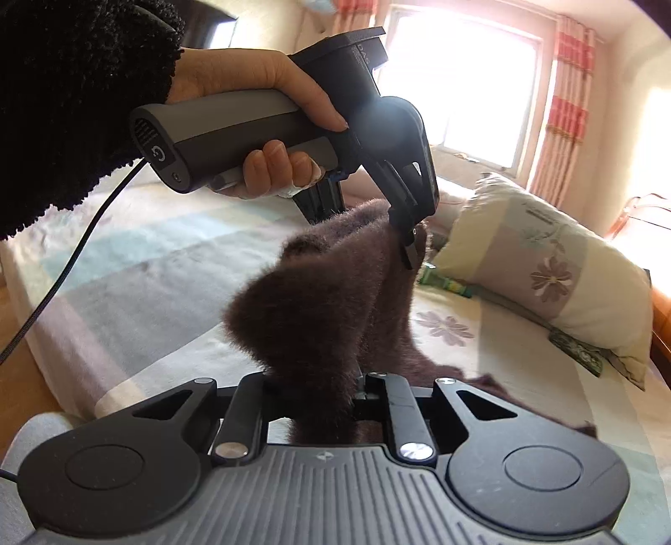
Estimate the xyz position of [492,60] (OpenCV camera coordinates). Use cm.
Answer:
(142.1, -193.2, 185.3)

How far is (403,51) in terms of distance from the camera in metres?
2.157

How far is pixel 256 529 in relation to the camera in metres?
0.038

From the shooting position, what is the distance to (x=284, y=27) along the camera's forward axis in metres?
1.894

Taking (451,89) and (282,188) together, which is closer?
(282,188)

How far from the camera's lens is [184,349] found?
354 mm

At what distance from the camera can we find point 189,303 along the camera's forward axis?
0.443 m

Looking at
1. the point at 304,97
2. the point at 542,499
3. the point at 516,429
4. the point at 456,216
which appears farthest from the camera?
the point at 456,216

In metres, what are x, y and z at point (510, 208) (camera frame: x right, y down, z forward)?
(0.467, -0.200, 0.674)

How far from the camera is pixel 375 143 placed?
197 mm

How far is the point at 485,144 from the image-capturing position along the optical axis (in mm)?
2171

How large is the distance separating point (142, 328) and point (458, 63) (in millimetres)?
2926

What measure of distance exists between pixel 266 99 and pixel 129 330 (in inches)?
13.48

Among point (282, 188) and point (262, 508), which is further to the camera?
point (282, 188)

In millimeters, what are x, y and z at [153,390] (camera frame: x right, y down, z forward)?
(-182, 108, 284)

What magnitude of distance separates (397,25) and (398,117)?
118.34 inches

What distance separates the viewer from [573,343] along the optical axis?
54.2cm

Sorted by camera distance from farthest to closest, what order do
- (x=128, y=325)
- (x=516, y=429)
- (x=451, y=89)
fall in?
(x=451, y=89) > (x=128, y=325) > (x=516, y=429)

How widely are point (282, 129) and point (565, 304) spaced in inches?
28.02

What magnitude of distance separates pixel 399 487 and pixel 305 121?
19.3 centimetres

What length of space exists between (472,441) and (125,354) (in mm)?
381

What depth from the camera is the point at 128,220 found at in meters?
0.716
